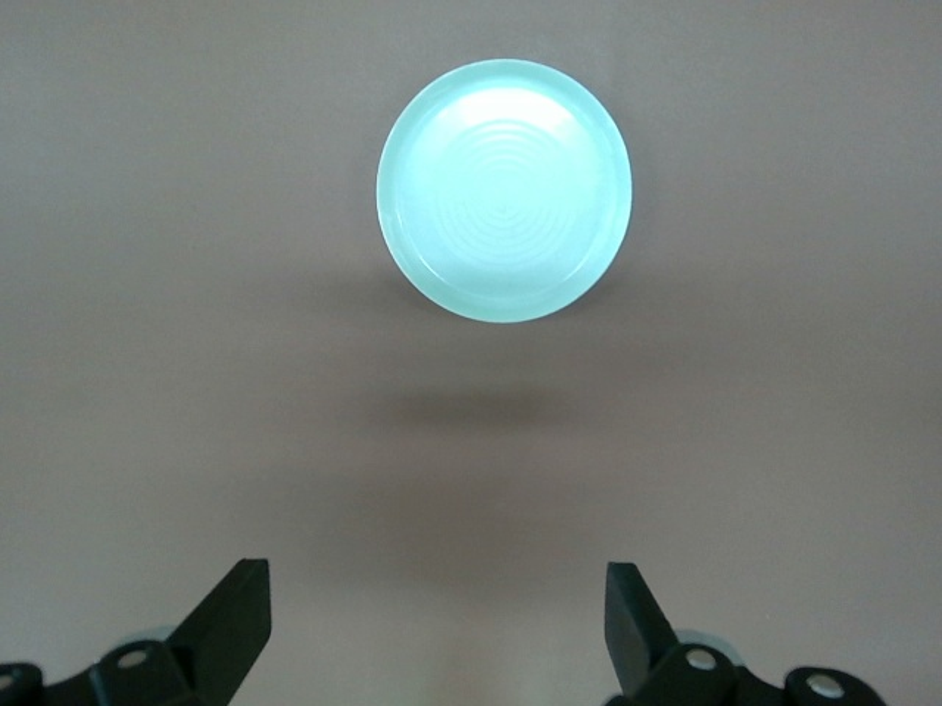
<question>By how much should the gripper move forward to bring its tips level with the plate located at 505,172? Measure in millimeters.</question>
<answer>272 mm.</answer>
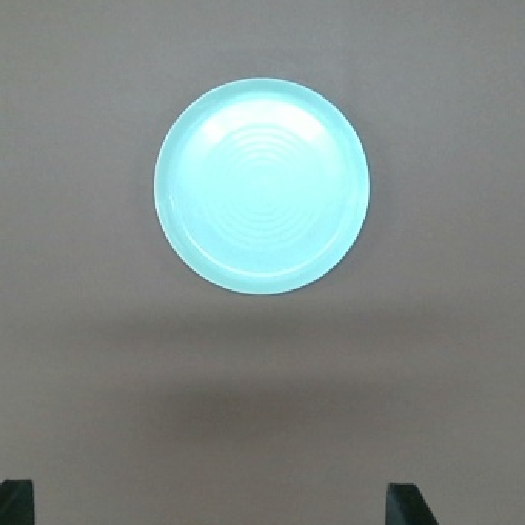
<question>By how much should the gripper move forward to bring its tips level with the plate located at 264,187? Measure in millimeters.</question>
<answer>372 mm.</answer>
